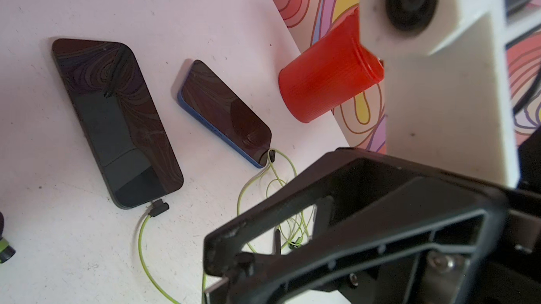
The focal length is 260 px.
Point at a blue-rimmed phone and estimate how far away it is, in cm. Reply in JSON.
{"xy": [223, 113], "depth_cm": 33.3}
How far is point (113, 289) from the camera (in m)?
0.206
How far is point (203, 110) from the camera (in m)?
0.311
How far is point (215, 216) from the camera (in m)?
0.292
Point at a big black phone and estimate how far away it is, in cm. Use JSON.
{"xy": [116, 121], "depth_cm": 23.9}
